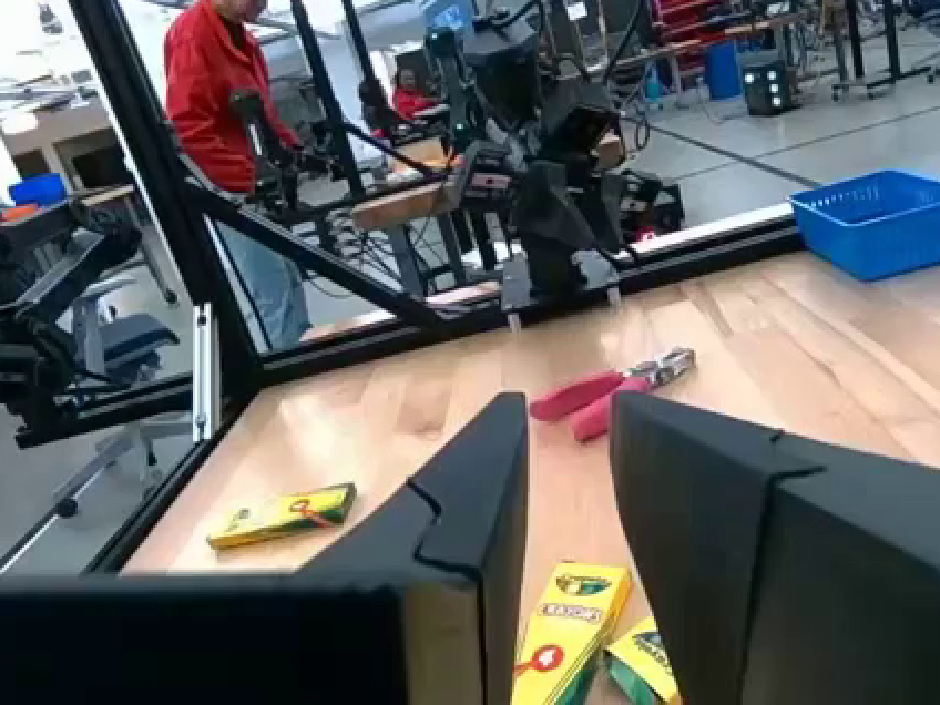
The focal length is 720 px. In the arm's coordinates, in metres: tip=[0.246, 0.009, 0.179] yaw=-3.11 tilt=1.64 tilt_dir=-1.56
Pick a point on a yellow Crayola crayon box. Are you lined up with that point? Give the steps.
Yellow Crayola crayon box: pixel (302, 513)
Where the gripper would land if it went straight down: below the picture
Gap right in the picture ≈ -0.210 m
Gap up in the picture ≈ 0.333 m
Picture right, in the arm's axes = (cos(yaw), sin(yaw)) = (cos(-3.11), sin(-3.11)) = (-1.000, -0.032)
Picture up, in the arm's axes = (-sin(yaw), cos(yaw)) = (0.032, -1.000)
Move = gap right × picture right + gap up × picture up = -0.210 × (-1.000, -0.032) + 0.333 × (0.032, -1.000) = (0.221, -0.326) m
New position = tip + move = (0.246, 0.009) + (0.221, -0.326) = (0.467, -0.317) m
Distance to move = √(0.221² + (-0.326)²) = 0.394 m
Lined up (within 0.02 m)? 0.394 ≥ 0.02, so no
